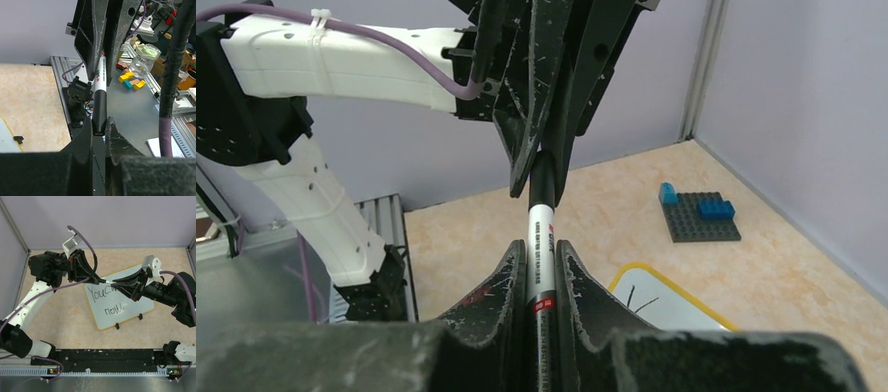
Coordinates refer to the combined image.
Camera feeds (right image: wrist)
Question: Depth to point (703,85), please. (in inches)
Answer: The depth is 36.2 inches.

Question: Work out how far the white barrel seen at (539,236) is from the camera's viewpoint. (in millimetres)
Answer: Roughly 141 millimetres.

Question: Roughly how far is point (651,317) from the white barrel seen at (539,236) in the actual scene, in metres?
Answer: Looks like 0.296 metres.

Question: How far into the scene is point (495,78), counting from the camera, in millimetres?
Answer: I'd estimate 242 millimetres.

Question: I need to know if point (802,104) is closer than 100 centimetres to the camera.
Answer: Yep.

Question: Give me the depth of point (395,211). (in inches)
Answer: About 32.1 inches.

